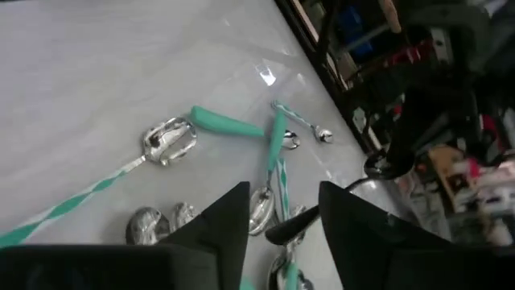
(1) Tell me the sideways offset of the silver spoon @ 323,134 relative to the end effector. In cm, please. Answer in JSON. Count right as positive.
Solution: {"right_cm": 11.1}
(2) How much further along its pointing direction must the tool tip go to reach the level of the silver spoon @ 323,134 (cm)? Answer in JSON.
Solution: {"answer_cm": 37.7}
